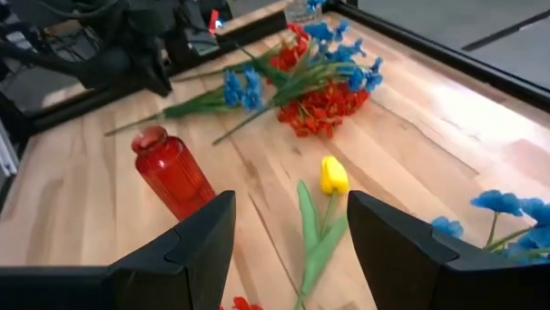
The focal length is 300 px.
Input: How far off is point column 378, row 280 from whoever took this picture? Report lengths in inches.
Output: The distance between the lens and point column 378, row 280 is 3.3 in.
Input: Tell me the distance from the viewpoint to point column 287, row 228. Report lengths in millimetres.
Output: Point column 287, row 228 has a depth from the camera of 323 mm.
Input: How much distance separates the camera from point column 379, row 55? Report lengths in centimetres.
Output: From where the picture was taken, point column 379, row 55 is about 52.0 cm away.
